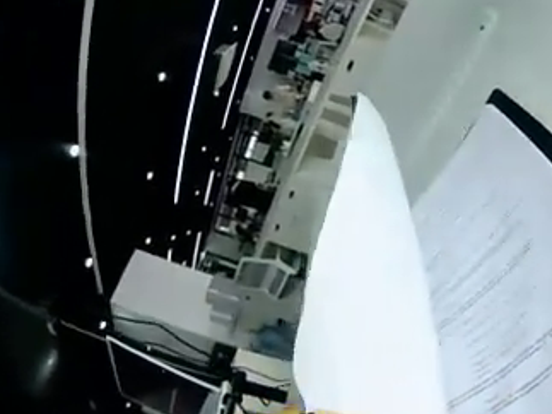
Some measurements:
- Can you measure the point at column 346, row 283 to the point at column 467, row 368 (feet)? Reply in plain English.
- Measured point to point, the point at column 346, row 283 and the point at column 467, row 368 are 0.5 feet apart.
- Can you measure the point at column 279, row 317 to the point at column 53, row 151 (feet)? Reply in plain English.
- Measured point to point, the point at column 279, row 317 and the point at column 53, row 151 are 9.3 feet apart.
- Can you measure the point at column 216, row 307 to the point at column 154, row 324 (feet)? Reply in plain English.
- Measured point to point, the point at column 216, row 307 and the point at column 154, row 324 are 2.9 feet apart.
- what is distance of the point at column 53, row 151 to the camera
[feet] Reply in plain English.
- In camera coordinates, the point at column 53, row 151 has a depth of 9.0 feet.
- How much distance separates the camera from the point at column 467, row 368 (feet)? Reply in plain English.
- Judging by eye, the point at column 467, row 368 is 0.7 feet from the camera.
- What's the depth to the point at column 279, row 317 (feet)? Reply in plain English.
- The point at column 279, row 317 sits 12.3 feet from the camera.
